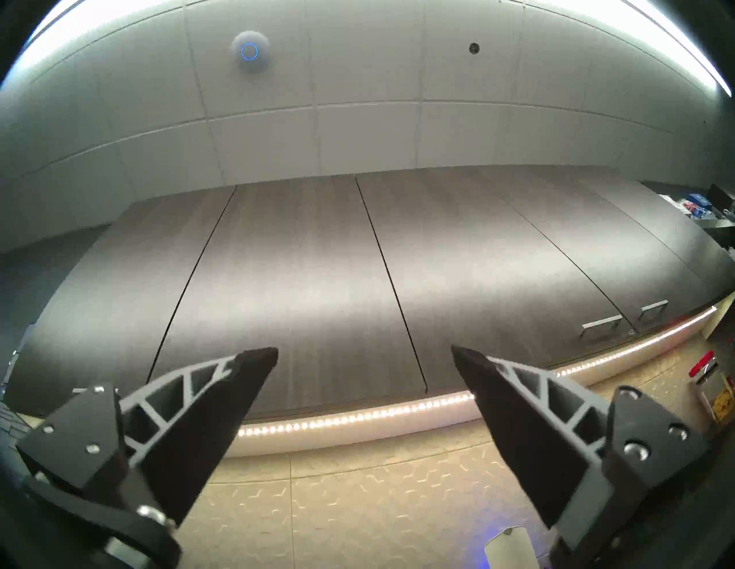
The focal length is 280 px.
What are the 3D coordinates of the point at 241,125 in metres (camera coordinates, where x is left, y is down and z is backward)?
(0.678, -0.852, -1.457)

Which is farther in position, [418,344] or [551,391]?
[418,344]

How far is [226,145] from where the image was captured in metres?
1.516

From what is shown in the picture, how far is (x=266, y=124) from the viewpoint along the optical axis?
1477 mm

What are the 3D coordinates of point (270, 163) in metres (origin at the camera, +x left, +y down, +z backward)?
(0.558, -0.691, -1.618)

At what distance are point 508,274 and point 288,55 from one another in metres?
1.480

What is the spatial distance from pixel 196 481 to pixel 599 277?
795mm

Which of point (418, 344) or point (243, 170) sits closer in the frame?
point (418, 344)

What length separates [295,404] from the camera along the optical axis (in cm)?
39.6

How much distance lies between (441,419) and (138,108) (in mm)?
2024

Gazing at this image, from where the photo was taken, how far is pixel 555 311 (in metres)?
0.518

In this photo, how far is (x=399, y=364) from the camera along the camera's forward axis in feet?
1.463

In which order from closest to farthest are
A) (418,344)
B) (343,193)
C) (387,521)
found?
(418,344), (387,521), (343,193)

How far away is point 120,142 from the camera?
1368 millimetres

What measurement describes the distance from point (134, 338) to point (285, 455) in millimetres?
441

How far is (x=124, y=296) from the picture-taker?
0.585 meters

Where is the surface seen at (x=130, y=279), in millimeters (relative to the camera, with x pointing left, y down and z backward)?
(588, 3, -633)

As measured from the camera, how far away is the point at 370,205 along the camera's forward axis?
882mm

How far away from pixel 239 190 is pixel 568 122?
2099mm

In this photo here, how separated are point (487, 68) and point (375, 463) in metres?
1.941

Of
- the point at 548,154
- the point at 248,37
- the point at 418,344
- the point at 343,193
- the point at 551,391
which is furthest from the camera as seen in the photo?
the point at 548,154

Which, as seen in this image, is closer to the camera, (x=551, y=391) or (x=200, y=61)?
(x=551, y=391)

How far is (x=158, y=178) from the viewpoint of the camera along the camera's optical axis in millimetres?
1563
